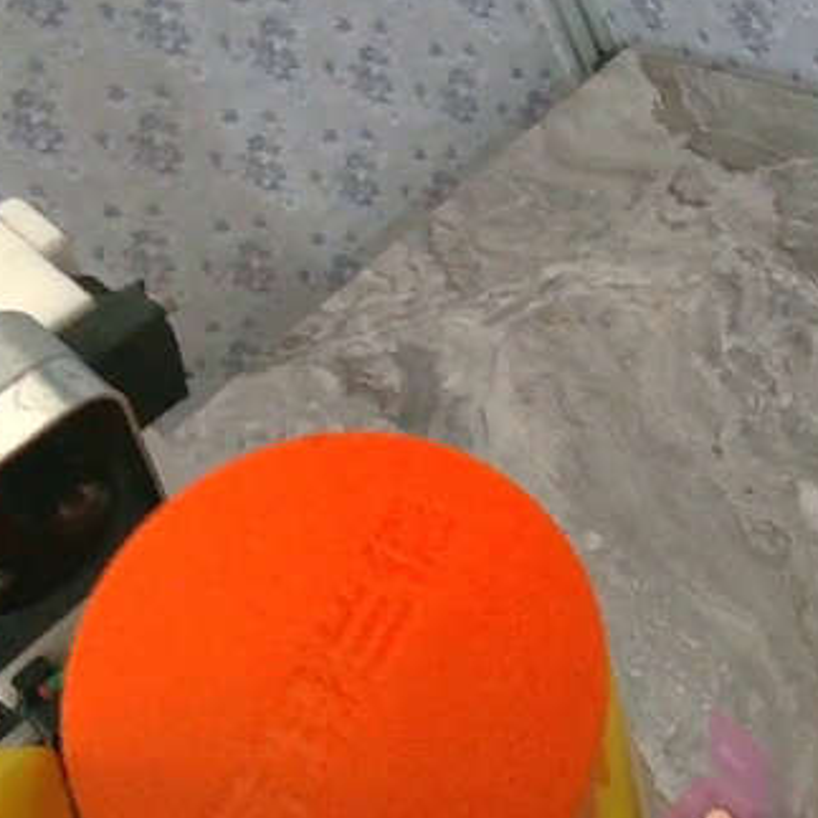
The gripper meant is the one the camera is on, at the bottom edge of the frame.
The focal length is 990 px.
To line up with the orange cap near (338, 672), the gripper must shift left.
